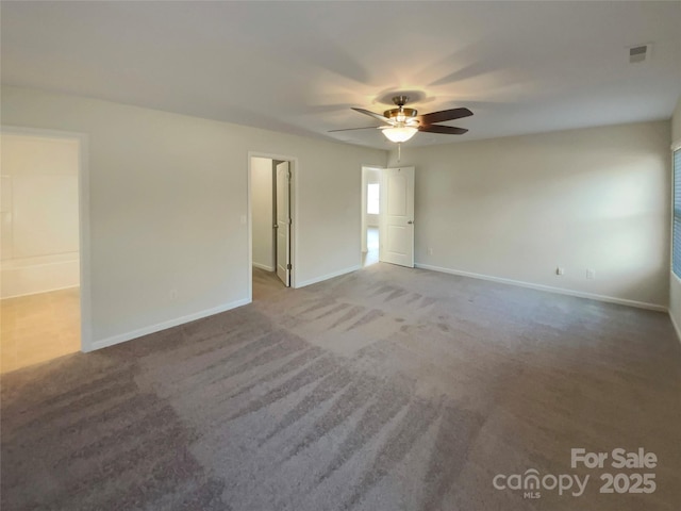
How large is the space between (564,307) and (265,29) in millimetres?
4801

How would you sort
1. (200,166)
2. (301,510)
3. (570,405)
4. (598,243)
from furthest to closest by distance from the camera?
1. (598,243)
2. (200,166)
3. (570,405)
4. (301,510)

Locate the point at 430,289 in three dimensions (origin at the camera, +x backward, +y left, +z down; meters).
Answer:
(-5.36, -1.44, 0.54)

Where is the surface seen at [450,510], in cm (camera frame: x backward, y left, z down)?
(-162, -53, 123)

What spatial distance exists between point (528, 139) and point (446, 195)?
1.59 metres

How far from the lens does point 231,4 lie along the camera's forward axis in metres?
1.69

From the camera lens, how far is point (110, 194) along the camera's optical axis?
334 cm

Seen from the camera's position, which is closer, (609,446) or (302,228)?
(609,446)

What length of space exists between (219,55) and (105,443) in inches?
102

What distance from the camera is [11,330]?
12.3 ft

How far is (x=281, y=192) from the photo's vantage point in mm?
5680

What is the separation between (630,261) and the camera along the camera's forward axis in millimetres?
4578

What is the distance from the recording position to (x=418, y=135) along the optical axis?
519 centimetres

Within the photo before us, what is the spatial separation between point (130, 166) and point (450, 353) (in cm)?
372

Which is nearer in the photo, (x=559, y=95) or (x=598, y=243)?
(x=559, y=95)

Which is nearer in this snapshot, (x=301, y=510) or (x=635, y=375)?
(x=301, y=510)

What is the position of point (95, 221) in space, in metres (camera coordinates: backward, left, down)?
(-3.27, 2.39, -0.33)

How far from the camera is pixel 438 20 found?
1.83m

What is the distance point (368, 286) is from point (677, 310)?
12.2 ft

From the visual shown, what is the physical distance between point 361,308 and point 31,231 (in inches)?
207

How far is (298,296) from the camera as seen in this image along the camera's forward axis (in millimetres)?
5004

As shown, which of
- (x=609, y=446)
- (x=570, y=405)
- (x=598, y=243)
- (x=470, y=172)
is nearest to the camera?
(x=609, y=446)

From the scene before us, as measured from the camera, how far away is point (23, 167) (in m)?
5.06
